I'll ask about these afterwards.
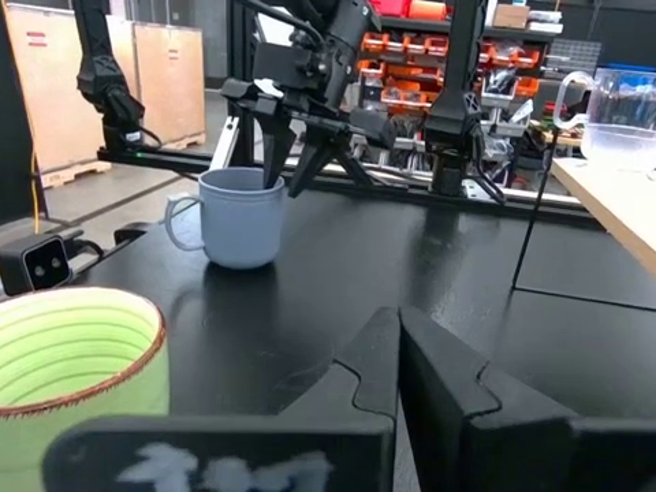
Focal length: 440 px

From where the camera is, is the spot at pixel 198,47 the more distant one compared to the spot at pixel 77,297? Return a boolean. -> True
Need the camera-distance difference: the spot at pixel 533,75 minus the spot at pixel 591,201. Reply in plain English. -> Seen from the camera, the spot at pixel 533,75 lies further off than the spot at pixel 591,201 by about 1.79 m.
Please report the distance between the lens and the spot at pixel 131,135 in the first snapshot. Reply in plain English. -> The camera is separated from the spot at pixel 131,135 in the first snapshot by 0.86 m.
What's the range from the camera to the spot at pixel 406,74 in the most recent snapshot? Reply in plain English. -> From where the picture was taken, the spot at pixel 406,74 in the most recent snapshot is about 2.35 m away.
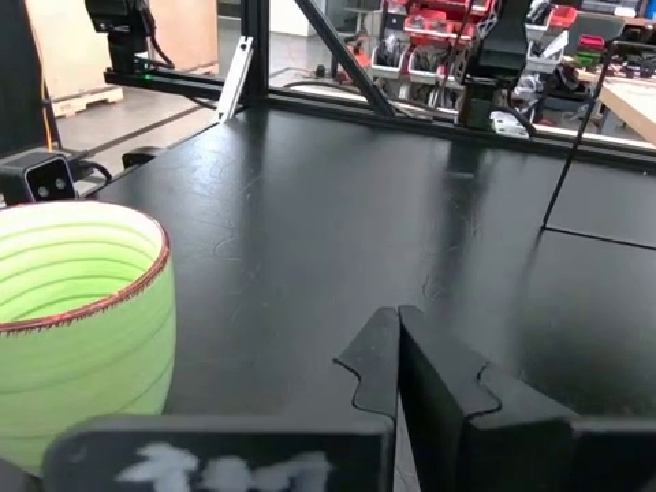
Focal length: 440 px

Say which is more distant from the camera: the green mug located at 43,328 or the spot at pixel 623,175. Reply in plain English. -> Of the pair the green mug located at 43,328 and the spot at pixel 623,175, the one farther out is the spot at pixel 623,175.
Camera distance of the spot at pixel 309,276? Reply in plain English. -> Judging by eye, the spot at pixel 309,276 is 0.35 m from the camera.
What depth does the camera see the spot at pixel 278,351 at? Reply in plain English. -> The distance from the camera to the spot at pixel 278,351 is 0.28 m.
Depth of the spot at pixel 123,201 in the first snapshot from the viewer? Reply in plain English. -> The camera sees the spot at pixel 123,201 in the first snapshot at a depth of 3.21 m.
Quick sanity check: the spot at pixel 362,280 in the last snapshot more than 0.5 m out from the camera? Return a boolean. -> False
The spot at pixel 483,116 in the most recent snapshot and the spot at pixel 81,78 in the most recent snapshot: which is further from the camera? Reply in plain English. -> Between the spot at pixel 483,116 in the most recent snapshot and the spot at pixel 81,78 in the most recent snapshot, the one lying at greater depth is the spot at pixel 81,78 in the most recent snapshot.
